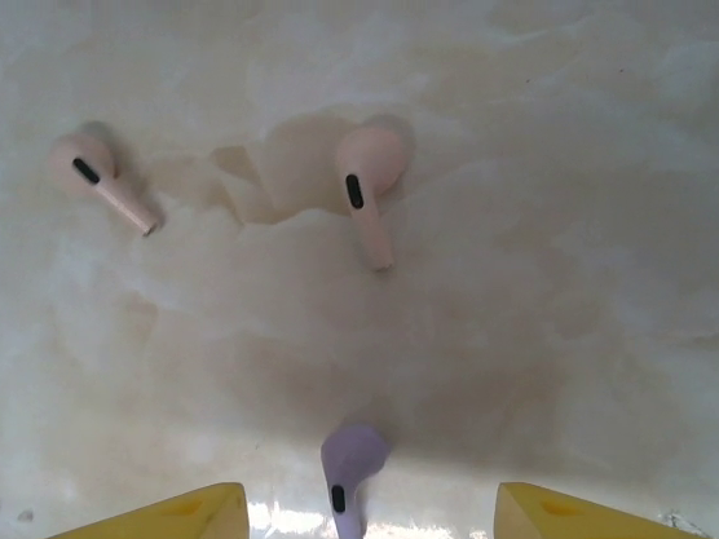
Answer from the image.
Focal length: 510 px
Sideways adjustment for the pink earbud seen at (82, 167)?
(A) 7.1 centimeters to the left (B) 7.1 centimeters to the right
(A)

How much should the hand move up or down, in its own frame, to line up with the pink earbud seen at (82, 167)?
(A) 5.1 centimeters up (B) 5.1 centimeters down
(A)

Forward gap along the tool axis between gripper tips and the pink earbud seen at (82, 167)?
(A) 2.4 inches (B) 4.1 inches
(A)

